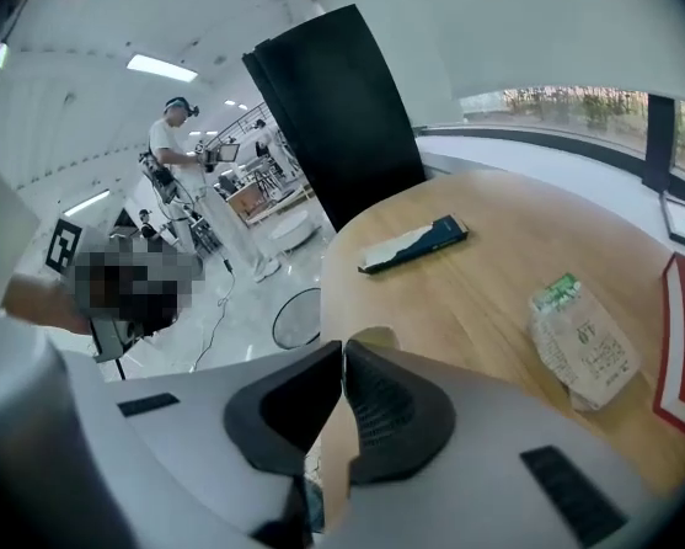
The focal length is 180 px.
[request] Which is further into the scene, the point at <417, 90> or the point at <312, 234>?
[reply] point at <312, 234>
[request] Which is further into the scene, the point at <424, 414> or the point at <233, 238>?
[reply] point at <233, 238>
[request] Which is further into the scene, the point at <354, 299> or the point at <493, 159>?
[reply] point at <493, 159>
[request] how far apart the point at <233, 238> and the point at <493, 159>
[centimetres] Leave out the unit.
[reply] 163.4
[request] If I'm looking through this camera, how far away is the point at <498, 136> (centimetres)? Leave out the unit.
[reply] 59.9
